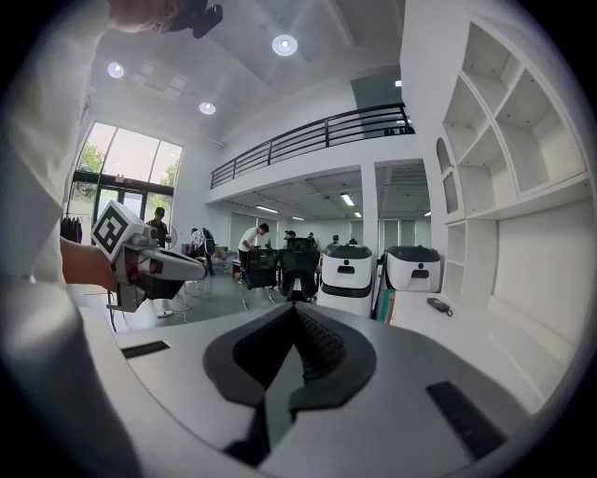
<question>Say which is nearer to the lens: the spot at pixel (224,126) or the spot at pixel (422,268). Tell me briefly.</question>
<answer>The spot at pixel (422,268) sits closer.</answer>
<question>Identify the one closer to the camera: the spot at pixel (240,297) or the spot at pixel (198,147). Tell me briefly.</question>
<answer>That's the spot at pixel (240,297).</answer>
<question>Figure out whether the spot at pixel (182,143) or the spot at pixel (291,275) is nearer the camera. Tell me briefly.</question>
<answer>The spot at pixel (291,275), I think.</answer>
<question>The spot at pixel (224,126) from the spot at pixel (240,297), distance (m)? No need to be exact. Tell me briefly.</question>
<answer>Just about 6.0 m.</answer>
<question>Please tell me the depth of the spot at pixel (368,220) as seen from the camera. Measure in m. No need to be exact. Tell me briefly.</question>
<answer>It's roughly 2.0 m from the lens.</answer>
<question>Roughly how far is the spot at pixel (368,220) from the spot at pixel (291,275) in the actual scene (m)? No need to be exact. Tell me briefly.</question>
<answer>Approximately 1.4 m.</answer>
